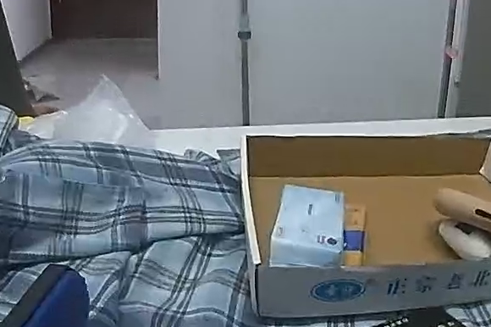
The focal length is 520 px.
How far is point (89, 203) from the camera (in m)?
0.335
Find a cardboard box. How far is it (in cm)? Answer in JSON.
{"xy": [407, 269], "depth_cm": 28.8}
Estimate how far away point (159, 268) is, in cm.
32.4
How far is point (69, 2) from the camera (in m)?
3.869
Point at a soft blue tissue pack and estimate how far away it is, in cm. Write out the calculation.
Location: (308, 227)
Opposite edges: (274, 224), (343, 226)
Apparent size = sqrt((343 - 274)^2 + (226 - 224)^2) = 69 px
True size ≈ 4.2 cm
Distance = focal length * true size / apparent size = 520 * 4.2 / 69 = 31.7 cm
